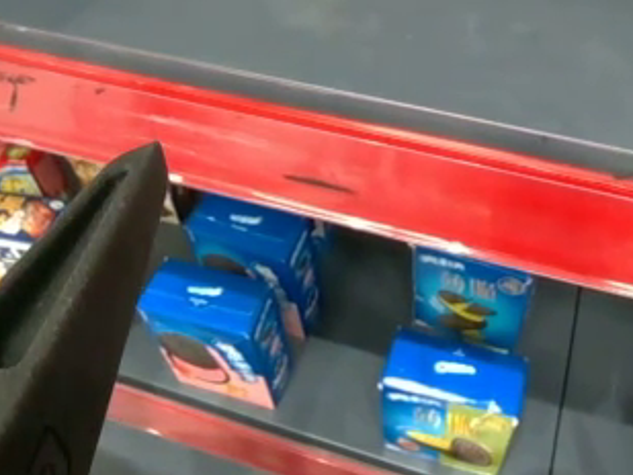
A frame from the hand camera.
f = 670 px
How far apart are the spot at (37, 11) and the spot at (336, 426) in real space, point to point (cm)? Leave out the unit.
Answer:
41.7
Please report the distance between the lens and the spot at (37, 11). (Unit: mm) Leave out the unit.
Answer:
284
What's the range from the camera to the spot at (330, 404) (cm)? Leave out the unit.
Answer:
59.6
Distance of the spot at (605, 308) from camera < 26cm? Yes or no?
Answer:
no
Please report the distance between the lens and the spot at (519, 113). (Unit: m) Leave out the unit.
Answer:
0.219
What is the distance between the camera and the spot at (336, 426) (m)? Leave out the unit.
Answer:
0.585
